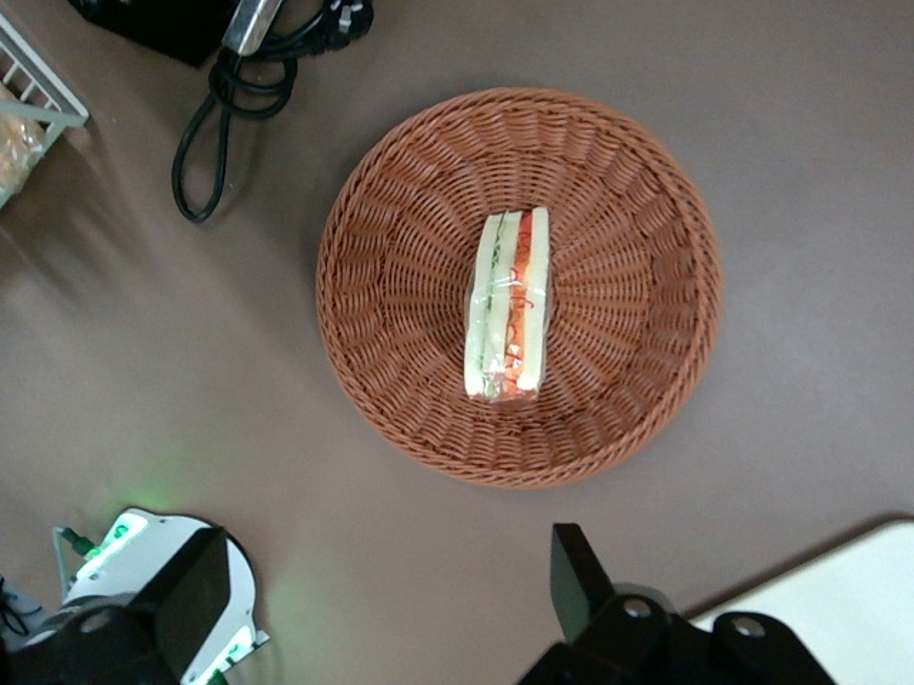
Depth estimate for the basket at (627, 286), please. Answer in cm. 42.4
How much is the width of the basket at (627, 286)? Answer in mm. 290
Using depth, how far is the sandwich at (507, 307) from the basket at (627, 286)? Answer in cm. 11.6
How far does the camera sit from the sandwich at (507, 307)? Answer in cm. 36.4
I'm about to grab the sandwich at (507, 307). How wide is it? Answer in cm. 5.2
